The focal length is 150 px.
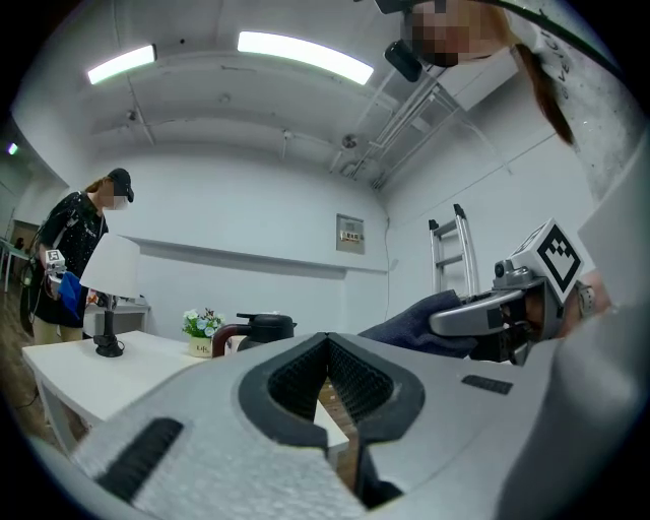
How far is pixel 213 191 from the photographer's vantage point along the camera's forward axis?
159.5 cm

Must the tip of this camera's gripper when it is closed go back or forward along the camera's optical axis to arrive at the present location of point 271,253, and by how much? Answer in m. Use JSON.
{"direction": "forward", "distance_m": 1.616}

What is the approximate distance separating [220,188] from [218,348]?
211.5cm

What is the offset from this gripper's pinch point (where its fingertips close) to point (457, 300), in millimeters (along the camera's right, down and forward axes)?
(138, -8, 26)

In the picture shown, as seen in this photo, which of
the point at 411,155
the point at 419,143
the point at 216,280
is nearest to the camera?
the point at 216,280

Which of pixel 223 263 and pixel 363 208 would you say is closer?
pixel 223 263

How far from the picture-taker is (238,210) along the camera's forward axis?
1.67 metres

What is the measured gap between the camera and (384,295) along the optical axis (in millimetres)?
2243

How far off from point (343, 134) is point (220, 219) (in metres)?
2.03

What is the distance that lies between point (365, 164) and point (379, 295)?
218.8 centimetres

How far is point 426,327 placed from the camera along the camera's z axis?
0.468 feet

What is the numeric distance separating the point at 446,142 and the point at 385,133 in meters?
0.87

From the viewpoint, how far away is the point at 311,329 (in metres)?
1.78

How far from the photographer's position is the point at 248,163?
6.096ft

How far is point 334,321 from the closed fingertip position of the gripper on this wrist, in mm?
1971

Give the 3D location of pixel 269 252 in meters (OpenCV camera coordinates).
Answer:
(-0.643, -0.078, 1.716)

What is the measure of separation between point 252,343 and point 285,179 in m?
2.25

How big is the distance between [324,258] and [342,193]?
3.871 feet

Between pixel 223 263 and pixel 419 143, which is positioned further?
pixel 419 143

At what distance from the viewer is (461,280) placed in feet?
4.09

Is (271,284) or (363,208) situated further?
(363,208)

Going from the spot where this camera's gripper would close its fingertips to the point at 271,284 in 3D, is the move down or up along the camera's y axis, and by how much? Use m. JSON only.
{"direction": "down", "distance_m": 0.251}

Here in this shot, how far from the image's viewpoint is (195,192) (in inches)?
58.95

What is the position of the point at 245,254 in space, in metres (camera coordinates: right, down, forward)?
(-0.905, -0.053, 1.624)

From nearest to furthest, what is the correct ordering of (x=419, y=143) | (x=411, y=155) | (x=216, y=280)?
(x=216, y=280), (x=419, y=143), (x=411, y=155)

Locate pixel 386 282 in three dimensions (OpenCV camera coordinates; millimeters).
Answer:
(970, 377, 2315)

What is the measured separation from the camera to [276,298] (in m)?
1.72
